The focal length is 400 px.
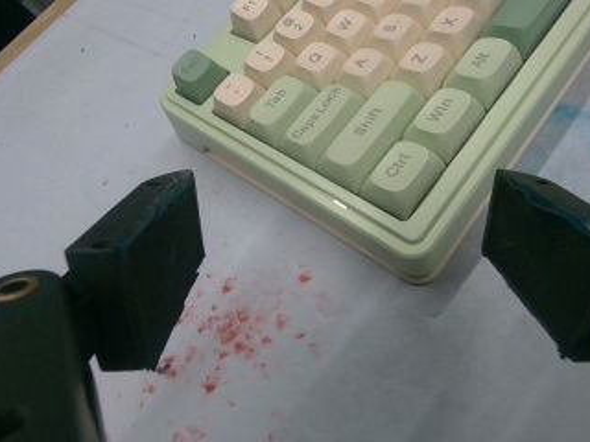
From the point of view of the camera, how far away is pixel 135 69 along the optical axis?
26.3 cm

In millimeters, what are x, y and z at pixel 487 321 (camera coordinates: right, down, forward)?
(58, 30, 117)

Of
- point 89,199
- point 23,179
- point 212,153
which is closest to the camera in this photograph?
point 212,153

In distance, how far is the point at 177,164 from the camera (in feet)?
0.669

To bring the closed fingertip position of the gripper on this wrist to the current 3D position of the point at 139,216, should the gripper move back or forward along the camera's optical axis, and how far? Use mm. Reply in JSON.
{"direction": "back", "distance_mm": 23}

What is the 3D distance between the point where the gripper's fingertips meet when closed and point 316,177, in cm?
3.1

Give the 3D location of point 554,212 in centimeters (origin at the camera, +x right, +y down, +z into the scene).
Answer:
(5.3, -0.2, 7.7)

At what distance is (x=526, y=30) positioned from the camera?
12.6cm

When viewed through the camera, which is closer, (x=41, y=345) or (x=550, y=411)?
(x=41, y=345)

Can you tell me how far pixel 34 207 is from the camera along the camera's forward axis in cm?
23.3

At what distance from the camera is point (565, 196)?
83 millimetres

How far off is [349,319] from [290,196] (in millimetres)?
50

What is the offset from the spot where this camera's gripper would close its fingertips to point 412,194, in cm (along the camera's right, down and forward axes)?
(2.3, -0.3, 1.0)

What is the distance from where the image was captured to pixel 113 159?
227mm

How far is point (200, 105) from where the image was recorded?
6.73 inches

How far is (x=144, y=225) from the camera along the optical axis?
81mm

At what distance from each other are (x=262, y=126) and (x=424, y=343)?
0.093m

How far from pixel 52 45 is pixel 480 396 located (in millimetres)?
376

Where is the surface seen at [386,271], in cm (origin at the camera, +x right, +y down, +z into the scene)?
(3.2, 1.8, 13.7)

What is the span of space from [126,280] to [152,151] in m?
0.156

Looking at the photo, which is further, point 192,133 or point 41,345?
point 192,133

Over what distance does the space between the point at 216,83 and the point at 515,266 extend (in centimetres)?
13.5

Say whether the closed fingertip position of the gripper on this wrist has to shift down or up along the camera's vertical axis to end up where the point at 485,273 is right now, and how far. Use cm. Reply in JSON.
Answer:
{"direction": "down", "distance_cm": 2.1}

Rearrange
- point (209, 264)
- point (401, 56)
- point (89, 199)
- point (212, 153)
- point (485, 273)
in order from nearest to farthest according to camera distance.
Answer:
point (485, 273) < point (401, 56) < point (209, 264) < point (212, 153) < point (89, 199)

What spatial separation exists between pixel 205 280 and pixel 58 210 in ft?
0.368

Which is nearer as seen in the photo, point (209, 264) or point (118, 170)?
point (209, 264)

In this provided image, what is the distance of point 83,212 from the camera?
0.214 metres
